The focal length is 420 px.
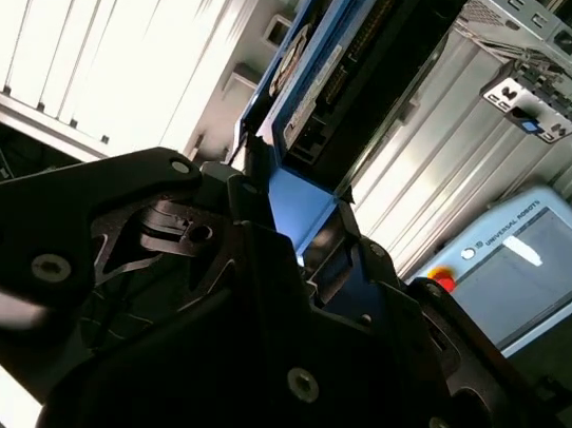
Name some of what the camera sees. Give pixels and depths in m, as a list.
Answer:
- disk (353, 54): 0.125 m

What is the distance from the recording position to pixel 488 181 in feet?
1.793

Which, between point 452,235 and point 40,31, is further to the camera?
point 452,235

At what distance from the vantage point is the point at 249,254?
8.6cm

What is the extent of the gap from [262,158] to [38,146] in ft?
4.740

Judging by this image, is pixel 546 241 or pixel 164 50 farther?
pixel 546 241

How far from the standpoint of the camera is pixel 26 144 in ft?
4.317

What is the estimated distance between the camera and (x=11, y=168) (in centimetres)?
134.8

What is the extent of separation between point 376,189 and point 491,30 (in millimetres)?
228

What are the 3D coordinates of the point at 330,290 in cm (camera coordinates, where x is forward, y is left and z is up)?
(12.5, -1.3, -2.3)

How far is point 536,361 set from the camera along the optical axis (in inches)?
74.68

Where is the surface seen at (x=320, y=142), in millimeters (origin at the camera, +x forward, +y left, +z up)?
(132, -11, 22)

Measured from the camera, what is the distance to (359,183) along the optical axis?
0.538 metres

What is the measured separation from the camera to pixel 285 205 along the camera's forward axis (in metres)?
0.133

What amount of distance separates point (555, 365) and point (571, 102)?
6.462ft

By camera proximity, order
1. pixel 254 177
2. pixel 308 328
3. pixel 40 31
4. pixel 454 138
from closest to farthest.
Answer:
pixel 308 328
pixel 254 177
pixel 40 31
pixel 454 138

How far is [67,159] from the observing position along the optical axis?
1348 millimetres

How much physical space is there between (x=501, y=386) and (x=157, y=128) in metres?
0.463
